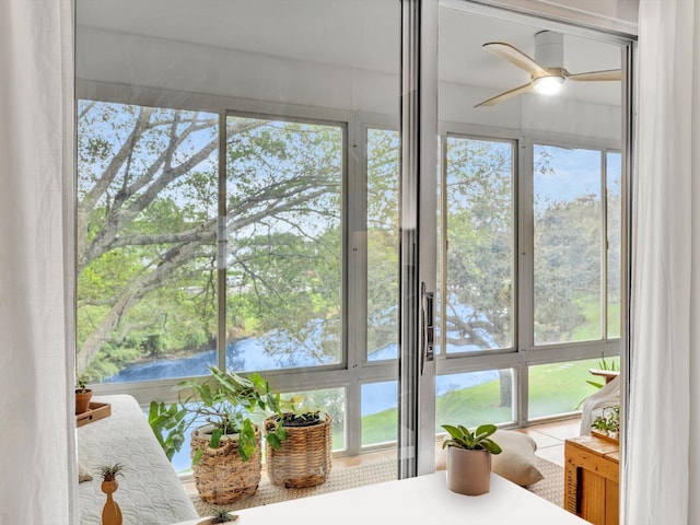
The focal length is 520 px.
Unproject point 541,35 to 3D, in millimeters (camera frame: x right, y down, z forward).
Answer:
(712, -841, 1936)

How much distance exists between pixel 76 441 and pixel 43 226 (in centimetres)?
49

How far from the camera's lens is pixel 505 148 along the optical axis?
6.19 feet

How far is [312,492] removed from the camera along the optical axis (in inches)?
62.7

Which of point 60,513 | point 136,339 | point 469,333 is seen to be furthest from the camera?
point 469,333

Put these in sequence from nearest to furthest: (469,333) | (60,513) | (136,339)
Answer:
(60,513)
(136,339)
(469,333)

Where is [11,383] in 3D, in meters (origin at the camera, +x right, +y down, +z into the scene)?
(-0.68, 0.24, 1.04)

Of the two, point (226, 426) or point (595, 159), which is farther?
point (595, 159)

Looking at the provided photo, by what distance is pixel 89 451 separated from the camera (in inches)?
51.5

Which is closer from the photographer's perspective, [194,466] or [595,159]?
[194,466]

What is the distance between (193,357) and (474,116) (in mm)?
1223

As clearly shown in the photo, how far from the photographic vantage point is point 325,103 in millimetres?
1569

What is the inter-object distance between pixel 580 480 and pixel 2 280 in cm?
226

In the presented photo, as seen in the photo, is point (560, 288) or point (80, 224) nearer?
point (80, 224)

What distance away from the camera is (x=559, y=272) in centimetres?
201

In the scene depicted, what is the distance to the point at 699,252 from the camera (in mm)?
1729

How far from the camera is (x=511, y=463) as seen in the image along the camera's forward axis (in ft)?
6.78

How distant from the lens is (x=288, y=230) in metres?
1.53

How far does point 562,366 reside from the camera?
2045 mm

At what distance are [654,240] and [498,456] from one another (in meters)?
0.97

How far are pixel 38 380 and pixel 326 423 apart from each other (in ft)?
2.66

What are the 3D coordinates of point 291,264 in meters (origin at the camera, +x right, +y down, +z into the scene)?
(-0.17, 0.00, 1.54)

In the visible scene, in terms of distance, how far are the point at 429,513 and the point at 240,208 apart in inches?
39.0
